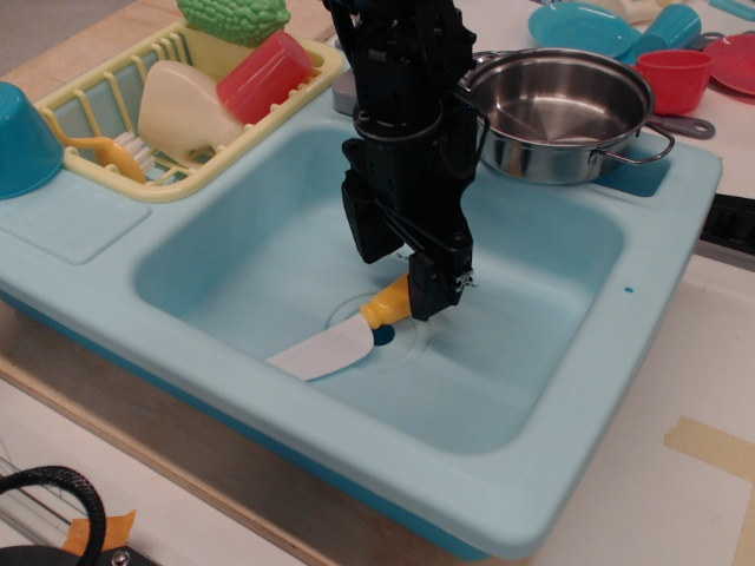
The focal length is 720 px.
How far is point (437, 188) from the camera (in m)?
0.343
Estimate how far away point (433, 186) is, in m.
0.341
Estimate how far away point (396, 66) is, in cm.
28.8
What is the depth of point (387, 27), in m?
0.301
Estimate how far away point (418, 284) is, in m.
0.349
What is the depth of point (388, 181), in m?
0.333
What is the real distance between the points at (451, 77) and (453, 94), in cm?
2.4
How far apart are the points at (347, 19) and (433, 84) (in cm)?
4.5
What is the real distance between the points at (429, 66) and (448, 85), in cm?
2.2
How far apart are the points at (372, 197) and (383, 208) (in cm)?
3.2
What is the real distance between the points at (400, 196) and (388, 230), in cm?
7.2
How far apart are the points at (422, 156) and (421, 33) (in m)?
0.065
